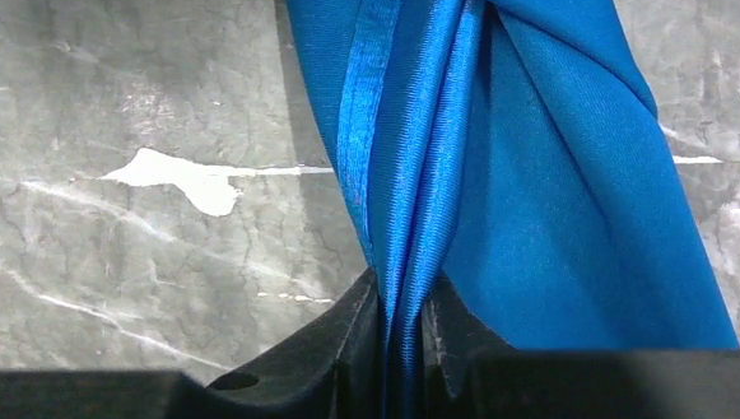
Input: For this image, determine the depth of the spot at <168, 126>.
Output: Around 15.2 cm
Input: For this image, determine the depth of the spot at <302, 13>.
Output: Around 14.0 cm
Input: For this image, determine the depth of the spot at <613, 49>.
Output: Around 12.8 cm
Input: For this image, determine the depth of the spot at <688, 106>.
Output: Around 15.3 cm
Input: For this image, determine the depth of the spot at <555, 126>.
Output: Around 14.1 cm
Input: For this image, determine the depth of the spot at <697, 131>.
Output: Around 15.4 cm
